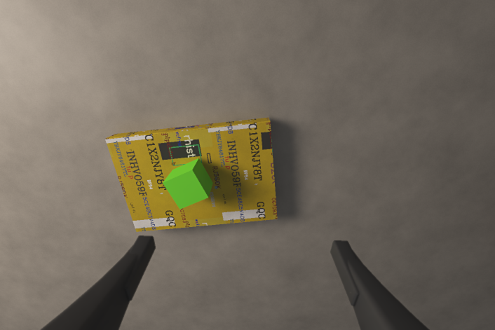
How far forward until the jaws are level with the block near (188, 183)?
13.0 centimeters

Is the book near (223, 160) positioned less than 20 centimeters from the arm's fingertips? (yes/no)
yes

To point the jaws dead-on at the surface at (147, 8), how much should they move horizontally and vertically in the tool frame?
left 9.7 centimeters, up 10.4 centimeters

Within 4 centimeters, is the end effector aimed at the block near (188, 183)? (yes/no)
no

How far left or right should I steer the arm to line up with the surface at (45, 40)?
left 20.5 centimeters

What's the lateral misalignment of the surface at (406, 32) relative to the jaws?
right 16.1 centimeters

